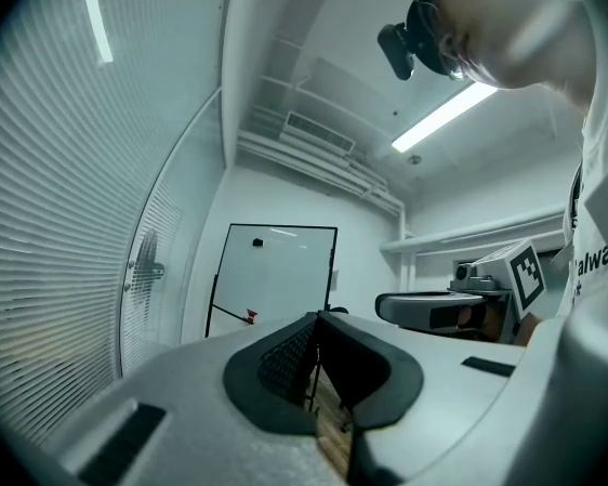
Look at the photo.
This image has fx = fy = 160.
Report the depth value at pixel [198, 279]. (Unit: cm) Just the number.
169.4

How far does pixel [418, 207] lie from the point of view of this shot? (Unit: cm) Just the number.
263.8

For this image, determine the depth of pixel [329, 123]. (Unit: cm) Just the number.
187.2

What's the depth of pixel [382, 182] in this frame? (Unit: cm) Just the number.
243.3

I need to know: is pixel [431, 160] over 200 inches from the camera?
No

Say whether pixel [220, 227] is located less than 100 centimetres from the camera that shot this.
No

